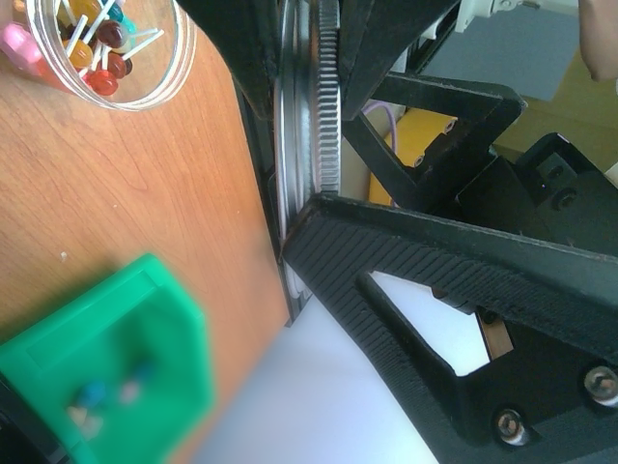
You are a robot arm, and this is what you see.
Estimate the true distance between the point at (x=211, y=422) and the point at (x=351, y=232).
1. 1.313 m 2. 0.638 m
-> 2
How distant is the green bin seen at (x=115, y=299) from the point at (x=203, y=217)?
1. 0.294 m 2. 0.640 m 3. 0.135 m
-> 3
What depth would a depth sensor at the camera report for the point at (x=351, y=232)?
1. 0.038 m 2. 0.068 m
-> 2
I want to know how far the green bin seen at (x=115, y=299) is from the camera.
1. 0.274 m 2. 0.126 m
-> 1
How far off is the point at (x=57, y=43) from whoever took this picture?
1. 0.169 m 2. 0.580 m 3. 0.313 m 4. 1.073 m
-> 1
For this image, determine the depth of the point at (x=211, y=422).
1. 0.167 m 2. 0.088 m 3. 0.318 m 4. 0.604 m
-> 4
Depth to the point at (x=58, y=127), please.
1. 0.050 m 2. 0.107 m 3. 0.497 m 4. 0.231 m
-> 4
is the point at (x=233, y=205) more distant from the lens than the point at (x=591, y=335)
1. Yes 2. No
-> 1
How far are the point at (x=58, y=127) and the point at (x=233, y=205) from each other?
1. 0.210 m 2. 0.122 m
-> 1
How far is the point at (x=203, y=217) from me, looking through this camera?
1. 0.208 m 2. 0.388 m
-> 2
